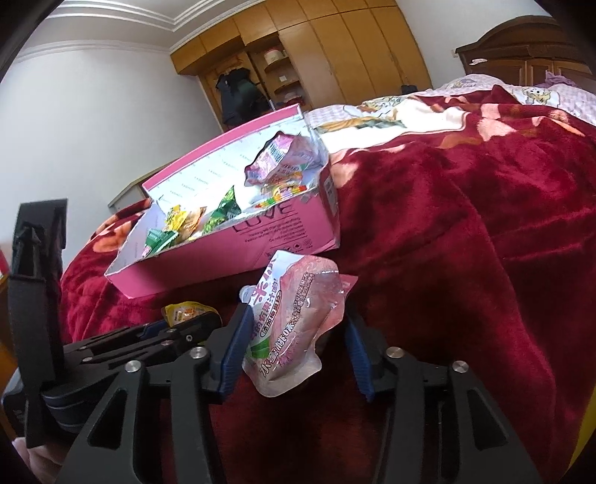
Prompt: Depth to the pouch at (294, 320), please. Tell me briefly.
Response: Somewhere near 10.0 cm.

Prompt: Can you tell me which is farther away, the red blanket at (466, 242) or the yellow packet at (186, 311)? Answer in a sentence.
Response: It would be the yellow packet.

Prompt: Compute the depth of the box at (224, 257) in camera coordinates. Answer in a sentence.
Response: The camera is 17.1 cm from the box at (224, 257).

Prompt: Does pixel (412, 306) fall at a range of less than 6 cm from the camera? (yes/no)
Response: no

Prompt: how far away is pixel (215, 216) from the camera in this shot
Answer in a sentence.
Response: I'd say 19.6 cm.

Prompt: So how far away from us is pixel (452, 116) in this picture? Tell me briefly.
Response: About 32.0 cm.

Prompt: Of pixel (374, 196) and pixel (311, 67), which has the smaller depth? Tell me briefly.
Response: Going with pixel (374, 196).

